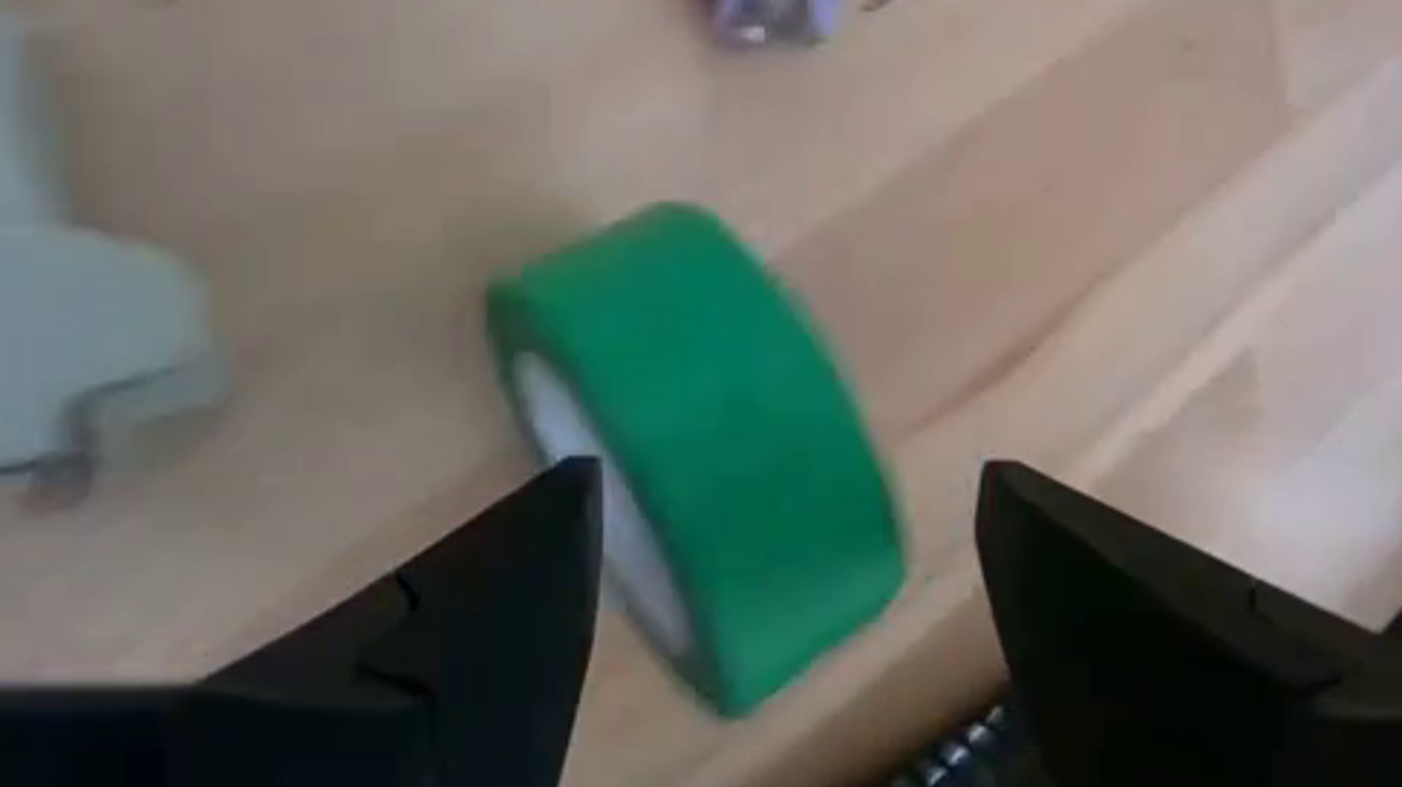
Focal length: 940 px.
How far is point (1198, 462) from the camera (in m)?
0.231
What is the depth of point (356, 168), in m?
0.122
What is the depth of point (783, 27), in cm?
13.6
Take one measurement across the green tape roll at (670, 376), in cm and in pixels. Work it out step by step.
Physical span ≈ 5.7 cm
Edge pixels: (597, 237), (818, 655)
Span in pixels = √((818 − 597)² + (655 − 237)²) = 473 px
